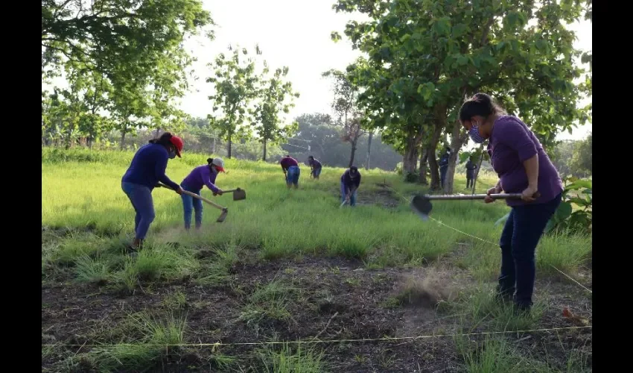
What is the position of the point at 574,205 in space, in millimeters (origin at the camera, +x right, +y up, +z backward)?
(6956, -512, -11727)

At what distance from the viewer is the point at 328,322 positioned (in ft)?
10.9

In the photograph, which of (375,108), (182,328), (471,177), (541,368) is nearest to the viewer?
(541,368)

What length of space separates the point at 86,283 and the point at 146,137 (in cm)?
5267

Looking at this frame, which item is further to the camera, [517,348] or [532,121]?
[532,121]

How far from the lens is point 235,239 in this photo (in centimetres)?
557

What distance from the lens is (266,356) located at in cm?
271

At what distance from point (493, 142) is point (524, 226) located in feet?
2.15

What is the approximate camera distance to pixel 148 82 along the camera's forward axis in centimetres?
970

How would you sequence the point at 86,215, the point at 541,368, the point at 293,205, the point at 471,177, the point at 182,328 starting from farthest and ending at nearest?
the point at 471,177 → the point at 293,205 → the point at 86,215 → the point at 182,328 → the point at 541,368

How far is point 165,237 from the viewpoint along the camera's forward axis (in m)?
5.78

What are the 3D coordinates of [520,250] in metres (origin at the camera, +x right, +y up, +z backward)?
(1.48, -0.46, -3.17)

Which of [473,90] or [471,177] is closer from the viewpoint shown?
[473,90]

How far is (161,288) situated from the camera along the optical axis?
4020mm

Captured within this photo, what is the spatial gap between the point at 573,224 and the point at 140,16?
8265 millimetres

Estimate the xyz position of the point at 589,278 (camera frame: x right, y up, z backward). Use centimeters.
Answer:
(280, -94, -446)

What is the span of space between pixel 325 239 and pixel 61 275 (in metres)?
2.93

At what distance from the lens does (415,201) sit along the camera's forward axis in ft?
12.0

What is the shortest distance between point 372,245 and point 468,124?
2461mm

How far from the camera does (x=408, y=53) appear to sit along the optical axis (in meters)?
8.71

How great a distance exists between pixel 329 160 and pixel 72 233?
57.4 metres

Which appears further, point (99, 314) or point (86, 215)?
point (86, 215)

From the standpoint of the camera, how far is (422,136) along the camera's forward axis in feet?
50.7
